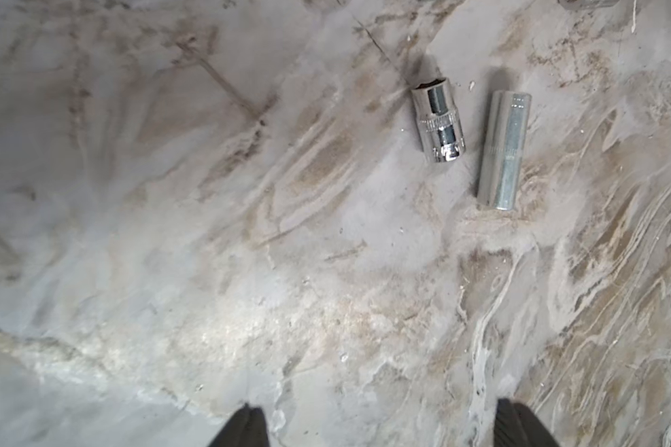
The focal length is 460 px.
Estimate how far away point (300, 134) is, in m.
0.165
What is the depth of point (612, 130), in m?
0.244
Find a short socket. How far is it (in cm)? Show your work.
Location: (434, 103)
Opposite edges: (427, 83), (449, 161)
Apparent size = √((449 - 427)² + (161 - 83)²) = 81 px
True size ≈ 3.0 cm
Distance from the camera = focal length · true size / apparent size = 460 · 3.0 / 81 = 17.0 cm
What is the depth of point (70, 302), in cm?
14.0
